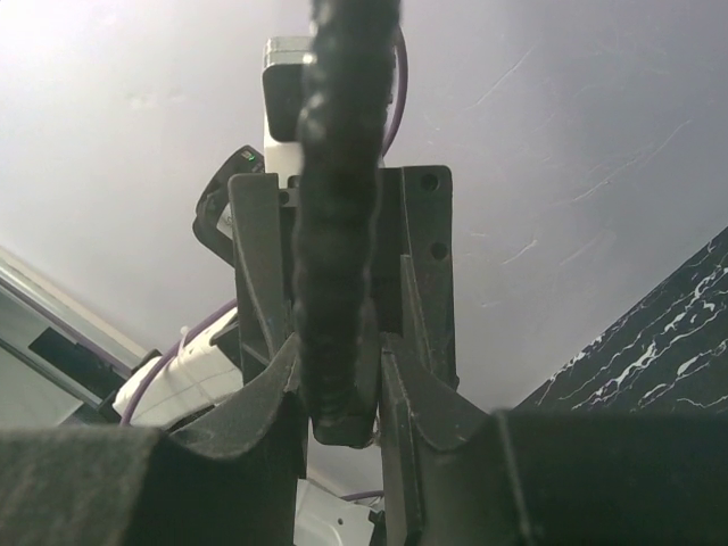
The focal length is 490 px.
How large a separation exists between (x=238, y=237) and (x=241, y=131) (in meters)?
0.536

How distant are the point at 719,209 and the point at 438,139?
0.381 meters

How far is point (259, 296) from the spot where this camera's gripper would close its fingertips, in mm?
57

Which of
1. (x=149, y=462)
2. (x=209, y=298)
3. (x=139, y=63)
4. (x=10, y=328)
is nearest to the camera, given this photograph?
(x=149, y=462)

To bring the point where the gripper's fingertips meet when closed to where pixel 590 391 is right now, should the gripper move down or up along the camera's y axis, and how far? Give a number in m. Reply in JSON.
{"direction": "down", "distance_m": 0.127}

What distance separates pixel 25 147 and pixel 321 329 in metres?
0.860

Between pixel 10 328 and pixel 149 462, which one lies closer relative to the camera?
pixel 149 462

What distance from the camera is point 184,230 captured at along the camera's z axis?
761mm

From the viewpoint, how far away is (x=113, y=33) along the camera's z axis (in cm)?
66.5

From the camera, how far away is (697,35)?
58.4 cm

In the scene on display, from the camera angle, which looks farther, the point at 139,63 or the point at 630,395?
the point at 139,63

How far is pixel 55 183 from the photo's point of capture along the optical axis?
764mm

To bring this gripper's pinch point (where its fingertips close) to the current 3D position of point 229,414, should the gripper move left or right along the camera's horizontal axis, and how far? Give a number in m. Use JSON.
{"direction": "left", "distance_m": 0.018}

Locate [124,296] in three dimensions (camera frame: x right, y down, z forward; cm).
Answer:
(-40.6, 4.0, 82.5)

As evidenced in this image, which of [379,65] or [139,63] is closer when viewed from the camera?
[379,65]

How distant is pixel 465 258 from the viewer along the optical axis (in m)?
0.726

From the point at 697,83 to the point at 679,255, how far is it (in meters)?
0.220

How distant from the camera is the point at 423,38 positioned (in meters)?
0.624

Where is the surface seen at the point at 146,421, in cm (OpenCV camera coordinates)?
(-20.5, 13.9, 45.6)

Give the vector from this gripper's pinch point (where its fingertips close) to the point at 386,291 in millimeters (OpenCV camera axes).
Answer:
(15, -12, 73)

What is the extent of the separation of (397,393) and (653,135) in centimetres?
67.3

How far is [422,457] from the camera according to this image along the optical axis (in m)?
0.069

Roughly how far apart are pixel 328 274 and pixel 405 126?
0.619 m

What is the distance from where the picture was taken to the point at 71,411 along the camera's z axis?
9.246ft

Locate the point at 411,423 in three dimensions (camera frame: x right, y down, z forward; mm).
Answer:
(8, 25, 81)

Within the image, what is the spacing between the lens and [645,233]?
0.677 meters

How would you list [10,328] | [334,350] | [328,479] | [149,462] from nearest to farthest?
[149,462] < [334,350] < [328,479] < [10,328]
